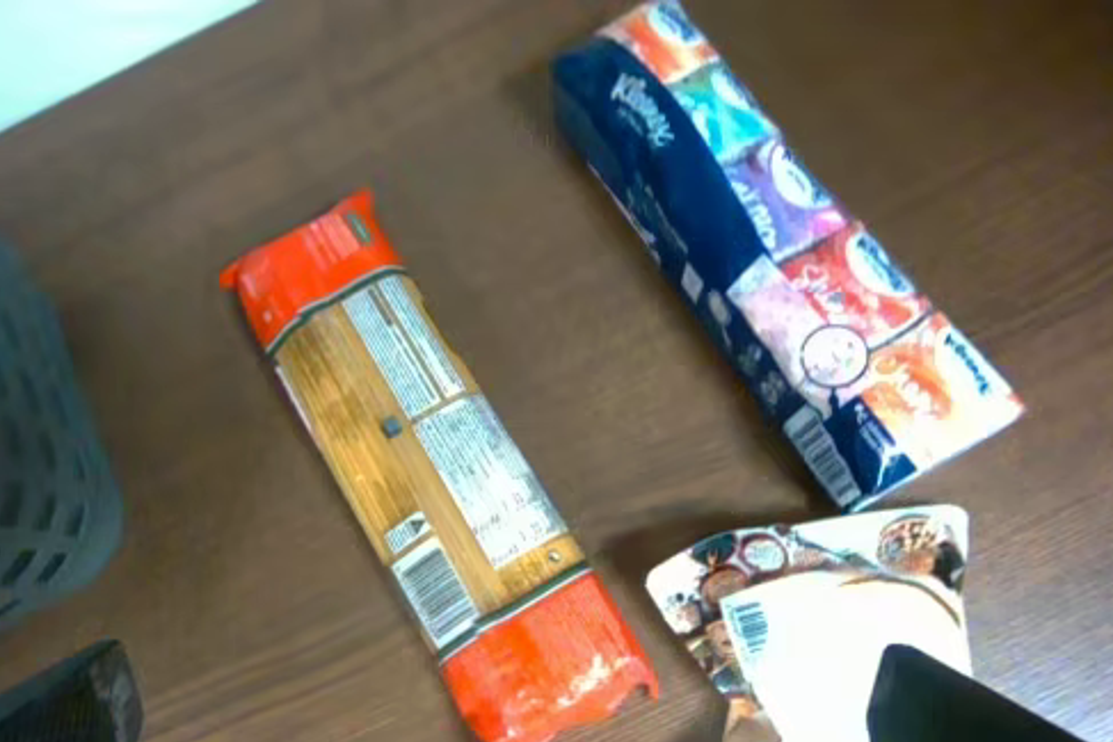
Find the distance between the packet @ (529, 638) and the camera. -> 32.3 cm.
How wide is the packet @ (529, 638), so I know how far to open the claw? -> 8.3 cm.
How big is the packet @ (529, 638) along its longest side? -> 28.3 cm.
